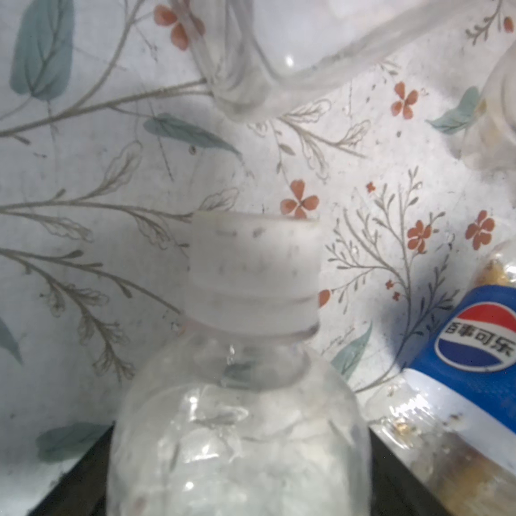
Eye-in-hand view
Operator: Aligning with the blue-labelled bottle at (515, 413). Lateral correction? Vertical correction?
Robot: Right: 8.2 cm; up: 1.3 cm.
